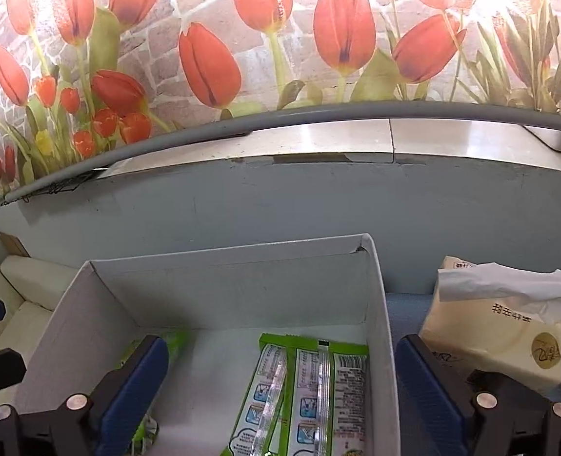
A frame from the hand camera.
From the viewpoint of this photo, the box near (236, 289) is 26.9 centimetres away.
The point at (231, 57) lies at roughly 27.1 centimetres from the camera.
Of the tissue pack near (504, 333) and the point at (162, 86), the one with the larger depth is the point at (162, 86).
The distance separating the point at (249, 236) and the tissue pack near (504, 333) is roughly 35.3 centimetres.
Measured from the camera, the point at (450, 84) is 24.5 centimetres away.
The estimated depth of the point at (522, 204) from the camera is 27.7 centimetres.
